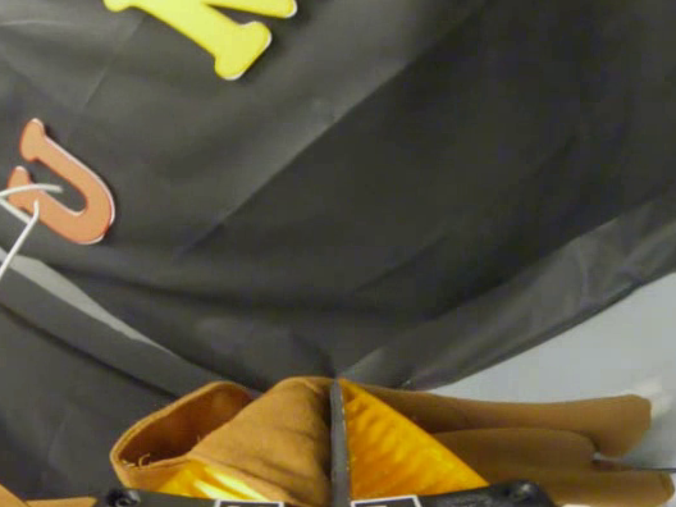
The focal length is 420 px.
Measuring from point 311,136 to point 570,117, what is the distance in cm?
45.4

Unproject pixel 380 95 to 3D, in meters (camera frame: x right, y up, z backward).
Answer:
(0.066, 0.263, -0.564)

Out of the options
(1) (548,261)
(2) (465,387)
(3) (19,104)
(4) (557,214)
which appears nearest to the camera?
(3) (19,104)

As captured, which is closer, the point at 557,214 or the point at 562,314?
the point at 557,214

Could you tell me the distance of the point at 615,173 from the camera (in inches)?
27.63

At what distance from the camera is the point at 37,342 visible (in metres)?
0.648

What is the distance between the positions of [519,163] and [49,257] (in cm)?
105.9

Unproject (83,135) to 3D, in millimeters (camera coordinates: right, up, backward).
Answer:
(-454, 234, -606)

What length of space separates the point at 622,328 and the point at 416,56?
92.7 cm

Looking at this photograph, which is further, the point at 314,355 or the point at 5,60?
the point at 314,355

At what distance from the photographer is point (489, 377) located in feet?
3.634

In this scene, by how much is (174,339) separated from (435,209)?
2.550ft

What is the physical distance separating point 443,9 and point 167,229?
25.81 inches

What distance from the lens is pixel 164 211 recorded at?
72.2 cm

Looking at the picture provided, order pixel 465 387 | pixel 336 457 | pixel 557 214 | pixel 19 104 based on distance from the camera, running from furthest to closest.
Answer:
1. pixel 465 387
2. pixel 557 214
3. pixel 19 104
4. pixel 336 457

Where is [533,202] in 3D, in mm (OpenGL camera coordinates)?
(393, 108, -755)

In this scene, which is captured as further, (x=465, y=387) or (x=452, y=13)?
(x=465, y=387)

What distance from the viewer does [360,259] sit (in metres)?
0.811

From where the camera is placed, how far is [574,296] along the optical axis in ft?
3.132

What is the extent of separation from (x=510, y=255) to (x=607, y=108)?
43.1 centimetres

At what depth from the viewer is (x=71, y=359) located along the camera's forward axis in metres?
0.674

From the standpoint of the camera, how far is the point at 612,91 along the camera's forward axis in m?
0.554

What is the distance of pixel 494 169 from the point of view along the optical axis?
2.213 feet
